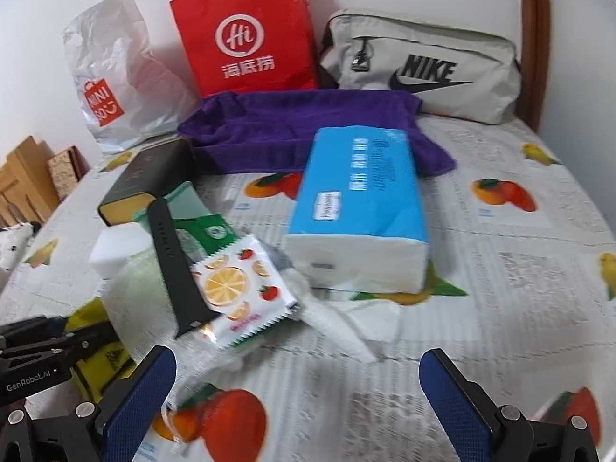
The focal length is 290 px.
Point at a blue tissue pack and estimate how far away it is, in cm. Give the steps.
Pixel: (357, 202)
Endpoints: (293, 208), (422, 209)
Span in pixels = sqrt((422 - 293)**2 + (209 - 208)**2) = 129 px
Real span ~ 8.4 cm
Depth = focal length * real span / span in pixels = 290 * 8.4 / 129 = 18.9 cm
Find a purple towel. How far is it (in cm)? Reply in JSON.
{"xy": [306, 122], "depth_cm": 39.9}
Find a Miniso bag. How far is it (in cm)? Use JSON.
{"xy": [119, 76], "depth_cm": 34.8}
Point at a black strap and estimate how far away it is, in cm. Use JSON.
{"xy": [175, 258], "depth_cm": 18.5}
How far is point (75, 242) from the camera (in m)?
0.316
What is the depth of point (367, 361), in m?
0.164
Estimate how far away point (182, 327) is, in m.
0.159
